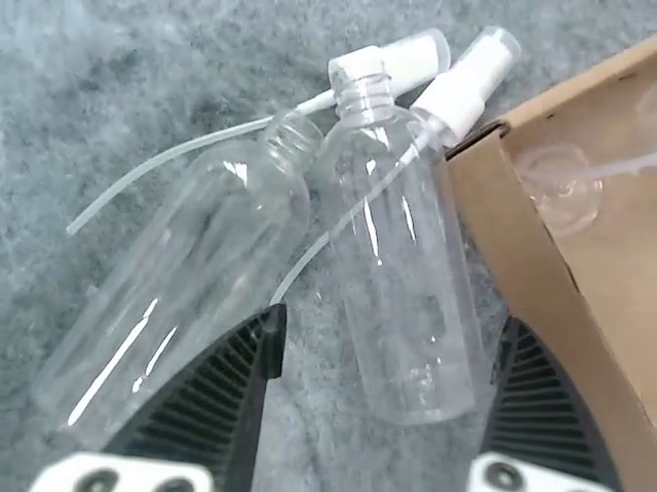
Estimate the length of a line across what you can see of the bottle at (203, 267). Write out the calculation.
True size ≈ 14.2 cm
Opposite edges: (77, 438), (311, 122)
Apparent size = √((311 − 77)² + (438 − 122)²) = 393 px
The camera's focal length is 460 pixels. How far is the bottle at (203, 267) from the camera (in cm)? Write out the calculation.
Depth = focal length × true size / apparent size = 460 × 14.2 / 393 = 16.6 cm
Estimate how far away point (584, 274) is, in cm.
21.6
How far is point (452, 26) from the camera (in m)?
0.198
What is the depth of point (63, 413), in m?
0.162
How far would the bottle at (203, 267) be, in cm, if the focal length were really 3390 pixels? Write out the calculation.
Depth = focal length × true size / apparent size = 3390 × 14.2 / 393 = 122.5 cm
